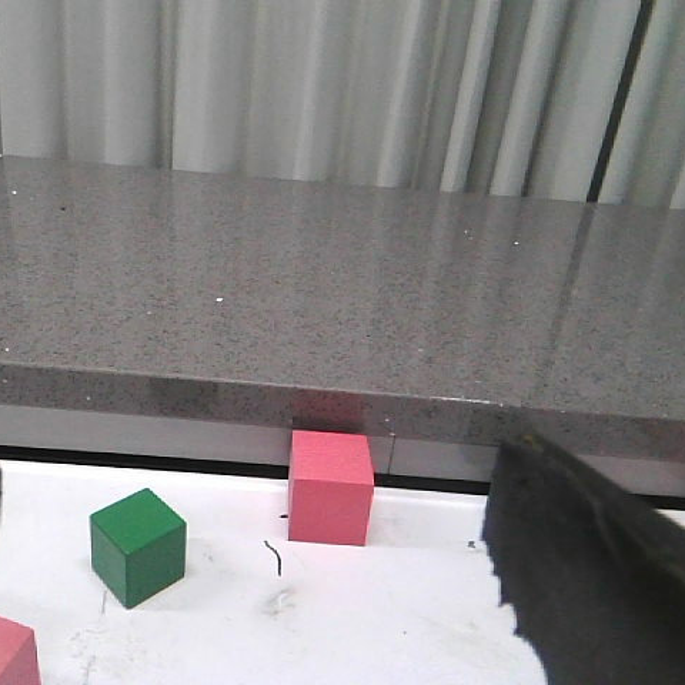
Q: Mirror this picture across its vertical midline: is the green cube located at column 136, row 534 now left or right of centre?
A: Right
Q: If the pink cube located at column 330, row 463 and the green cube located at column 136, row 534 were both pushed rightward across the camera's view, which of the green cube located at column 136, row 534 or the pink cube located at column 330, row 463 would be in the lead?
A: The pink cube
